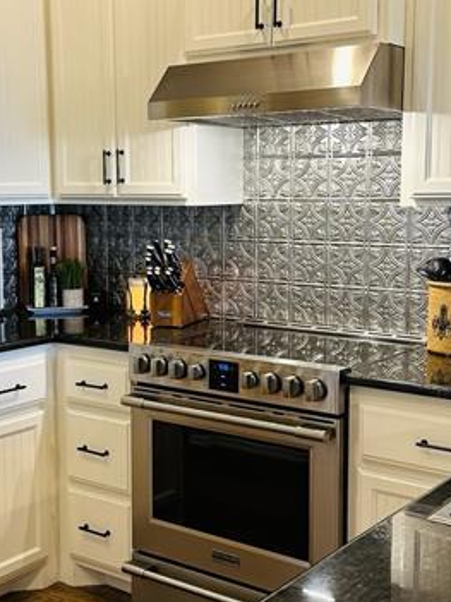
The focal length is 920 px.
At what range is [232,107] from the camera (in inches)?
112

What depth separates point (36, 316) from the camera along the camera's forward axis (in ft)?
12.1

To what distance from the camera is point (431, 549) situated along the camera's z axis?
4.62 ft

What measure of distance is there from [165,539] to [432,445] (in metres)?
1.02

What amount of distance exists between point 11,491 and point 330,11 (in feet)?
6.43

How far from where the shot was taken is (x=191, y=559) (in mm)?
3037

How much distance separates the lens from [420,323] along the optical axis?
317 centimetres

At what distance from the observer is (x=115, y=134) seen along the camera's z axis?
347cm

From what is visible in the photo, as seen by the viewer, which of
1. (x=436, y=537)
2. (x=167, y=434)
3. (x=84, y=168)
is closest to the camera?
(x=436, y=537)

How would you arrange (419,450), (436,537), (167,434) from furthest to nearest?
(167,434) > (419,450) > (436,537)

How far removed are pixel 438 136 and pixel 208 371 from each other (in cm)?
100

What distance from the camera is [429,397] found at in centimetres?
255

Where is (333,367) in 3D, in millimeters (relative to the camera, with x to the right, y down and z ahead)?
(311, 194, 2687)

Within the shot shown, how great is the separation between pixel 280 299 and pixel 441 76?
1.09 metres

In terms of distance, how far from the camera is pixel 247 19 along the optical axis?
9.51ft

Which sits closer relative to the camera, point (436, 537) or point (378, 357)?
point (436, 537)

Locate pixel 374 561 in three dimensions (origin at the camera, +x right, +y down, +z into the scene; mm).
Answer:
(218, 383, 1366)

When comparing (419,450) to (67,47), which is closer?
(419,450)

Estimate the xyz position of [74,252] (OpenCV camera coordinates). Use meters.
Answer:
(-0.65, -0.21, 3.94)

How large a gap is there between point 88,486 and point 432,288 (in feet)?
4.71

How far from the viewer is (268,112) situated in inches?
109

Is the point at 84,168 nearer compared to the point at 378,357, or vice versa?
the point at 378,357

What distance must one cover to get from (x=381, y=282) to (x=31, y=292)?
1.46 metres
